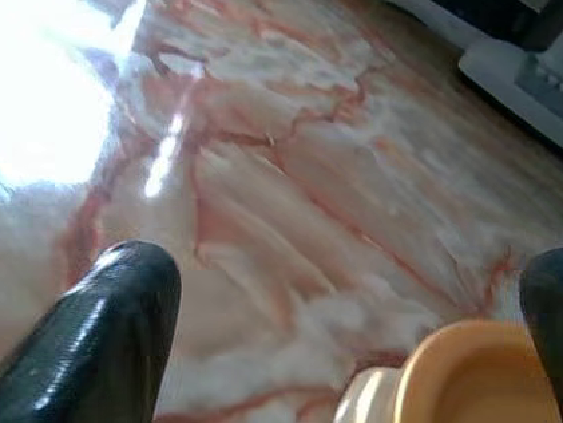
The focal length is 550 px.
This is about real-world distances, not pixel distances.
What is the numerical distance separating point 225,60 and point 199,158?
11.6cm

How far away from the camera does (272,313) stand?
208 millimetres

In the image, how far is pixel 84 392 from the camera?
6.2 centimetres

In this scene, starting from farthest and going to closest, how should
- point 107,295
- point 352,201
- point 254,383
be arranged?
point 352,201
point 254,383
point 107,295

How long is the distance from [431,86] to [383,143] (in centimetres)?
20.7

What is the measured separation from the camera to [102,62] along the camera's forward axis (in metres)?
0.283

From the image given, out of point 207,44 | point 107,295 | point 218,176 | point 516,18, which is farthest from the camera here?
point 516,18

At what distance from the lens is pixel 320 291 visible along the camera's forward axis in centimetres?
23.1

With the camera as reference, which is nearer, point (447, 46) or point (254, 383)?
point (254, 383)

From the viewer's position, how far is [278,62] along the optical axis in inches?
15.48

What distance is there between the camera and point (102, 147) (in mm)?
233

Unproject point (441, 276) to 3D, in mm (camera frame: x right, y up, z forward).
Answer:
(86, -35, 287)

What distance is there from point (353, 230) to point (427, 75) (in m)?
0.360

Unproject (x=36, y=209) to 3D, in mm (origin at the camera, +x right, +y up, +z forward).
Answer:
(-83, 0, 192)

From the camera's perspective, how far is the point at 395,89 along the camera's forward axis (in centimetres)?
48.2

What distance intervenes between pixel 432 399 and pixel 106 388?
79mm

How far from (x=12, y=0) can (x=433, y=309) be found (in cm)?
25.7

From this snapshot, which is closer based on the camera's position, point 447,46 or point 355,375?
point 355,375

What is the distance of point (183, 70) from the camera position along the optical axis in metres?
0.318

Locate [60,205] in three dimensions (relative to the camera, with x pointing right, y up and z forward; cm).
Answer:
(-7.8, 0.2, 19.9)

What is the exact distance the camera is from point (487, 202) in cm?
39.5

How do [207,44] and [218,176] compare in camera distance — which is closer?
[218,176]

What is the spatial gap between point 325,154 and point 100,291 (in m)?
0.257
